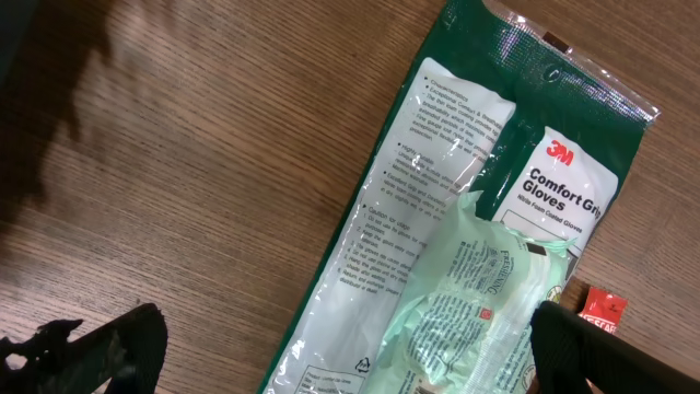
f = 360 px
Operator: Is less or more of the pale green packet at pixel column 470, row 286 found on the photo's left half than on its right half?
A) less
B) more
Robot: A) less
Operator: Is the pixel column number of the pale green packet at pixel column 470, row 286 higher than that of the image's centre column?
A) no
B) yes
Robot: B) yes
